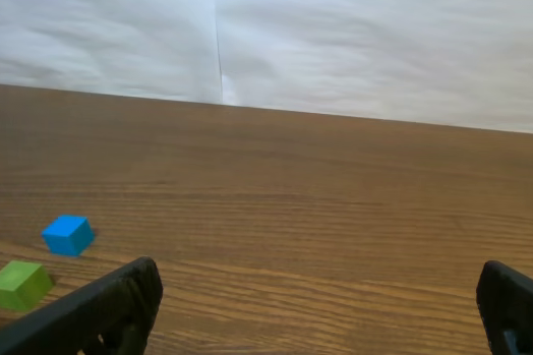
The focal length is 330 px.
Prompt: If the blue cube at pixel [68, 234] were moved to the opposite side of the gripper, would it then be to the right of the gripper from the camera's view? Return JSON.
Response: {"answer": "yes"}

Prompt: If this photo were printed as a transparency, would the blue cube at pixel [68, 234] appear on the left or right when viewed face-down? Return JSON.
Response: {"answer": "right"}

